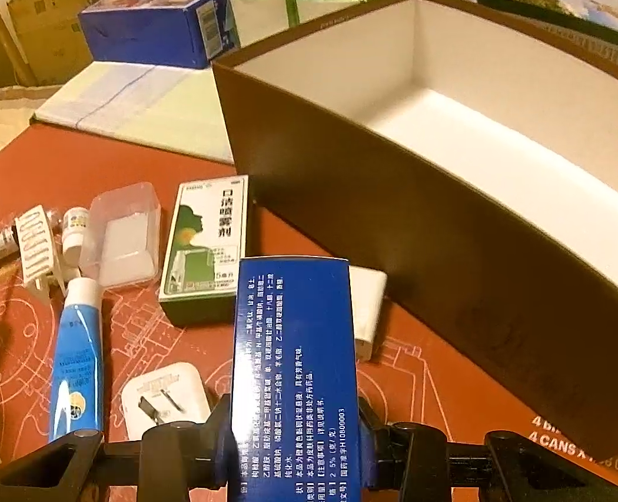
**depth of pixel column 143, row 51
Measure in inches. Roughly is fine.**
21 in.

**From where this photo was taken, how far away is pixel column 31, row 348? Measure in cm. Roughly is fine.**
28 cm.

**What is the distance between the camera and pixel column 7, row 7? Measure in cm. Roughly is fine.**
104 cm.

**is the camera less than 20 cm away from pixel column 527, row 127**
No.

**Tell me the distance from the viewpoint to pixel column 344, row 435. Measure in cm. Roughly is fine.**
10 cm.

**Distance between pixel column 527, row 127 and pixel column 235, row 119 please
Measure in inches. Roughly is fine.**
11 in.

